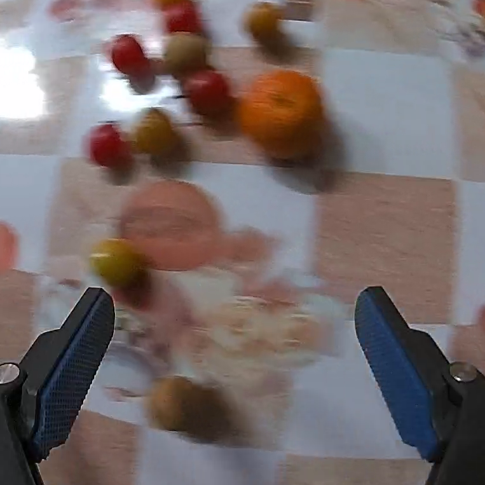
Left/right direction to push the large orange seen at 283,112 to the brown round fruit seen at 180,402: left.
The horizontal direction the large orange seen at 283,112 must move in the image to reach the yellow tomato seen at 114,261 is left.
Along the image's vertical axis, the yellow tomato seen at 114,261 is displaced from the large orange seen at 283,112 in this direction: down.
The way the brown round fruit seen at 180,402 must go, vertically in the frame, to land at the yellow tomato seen at 114,261 is up.
